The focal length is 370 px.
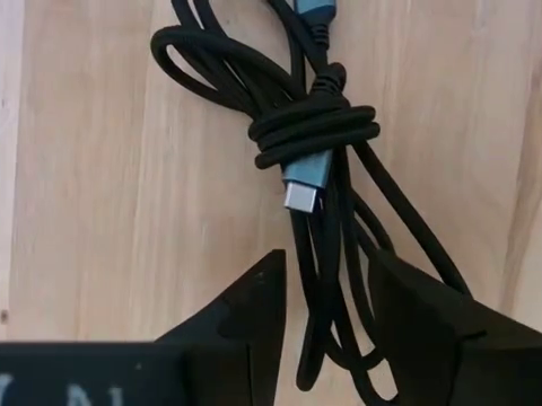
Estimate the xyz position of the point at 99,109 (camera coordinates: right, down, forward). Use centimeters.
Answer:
(-6.2, -3.4, 13.7)

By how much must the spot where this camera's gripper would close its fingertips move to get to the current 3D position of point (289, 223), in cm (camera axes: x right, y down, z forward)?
(-1.0, -1.2, 2.5)

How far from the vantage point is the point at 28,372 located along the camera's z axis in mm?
36

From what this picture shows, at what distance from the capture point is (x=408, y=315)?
0.073 m

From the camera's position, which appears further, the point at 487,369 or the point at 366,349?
the point at 366,349

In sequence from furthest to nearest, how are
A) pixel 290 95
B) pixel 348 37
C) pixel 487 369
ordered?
pixel 348 37, pixel 290 95, pixel 487 369

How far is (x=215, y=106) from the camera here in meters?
0.133

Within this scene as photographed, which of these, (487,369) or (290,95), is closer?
(487,369)

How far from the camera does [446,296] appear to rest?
70 mm

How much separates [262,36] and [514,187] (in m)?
0.105

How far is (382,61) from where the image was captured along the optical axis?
0.418 ft

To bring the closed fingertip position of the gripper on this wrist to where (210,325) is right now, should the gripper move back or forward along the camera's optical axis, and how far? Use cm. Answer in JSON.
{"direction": "back", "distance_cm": 4.5}

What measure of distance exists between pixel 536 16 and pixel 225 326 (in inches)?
5.74

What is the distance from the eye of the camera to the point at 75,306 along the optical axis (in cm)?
14.1

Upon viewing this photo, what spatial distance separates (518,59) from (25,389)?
157 millimetres

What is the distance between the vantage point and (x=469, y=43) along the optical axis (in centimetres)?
12.4

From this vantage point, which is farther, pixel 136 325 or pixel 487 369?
pixel 136 325

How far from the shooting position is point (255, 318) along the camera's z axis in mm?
67

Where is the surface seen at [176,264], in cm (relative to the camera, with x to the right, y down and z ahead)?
(-3.5, 2.3, 13.7)

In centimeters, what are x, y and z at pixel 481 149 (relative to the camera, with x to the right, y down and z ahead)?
(7.5, -1.9, 12.6)

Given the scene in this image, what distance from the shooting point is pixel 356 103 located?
5.07 inches

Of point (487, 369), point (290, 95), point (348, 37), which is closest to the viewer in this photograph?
point (487, 369)

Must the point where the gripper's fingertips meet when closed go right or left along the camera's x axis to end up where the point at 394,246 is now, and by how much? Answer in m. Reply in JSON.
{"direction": "right", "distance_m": 0.028}

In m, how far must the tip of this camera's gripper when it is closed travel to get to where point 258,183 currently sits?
0.042

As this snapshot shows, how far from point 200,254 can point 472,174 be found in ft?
0.338

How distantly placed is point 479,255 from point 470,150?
3.8cm

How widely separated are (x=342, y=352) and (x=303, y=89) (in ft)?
0.259
